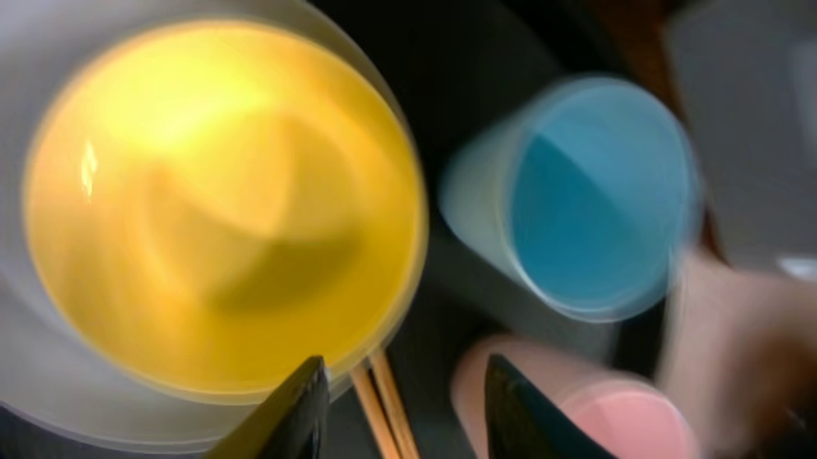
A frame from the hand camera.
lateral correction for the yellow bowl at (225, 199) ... left
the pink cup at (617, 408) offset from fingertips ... 74mm right, then 48mm down, then 32mm forward
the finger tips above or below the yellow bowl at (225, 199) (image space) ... below
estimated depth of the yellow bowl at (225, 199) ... 173mm
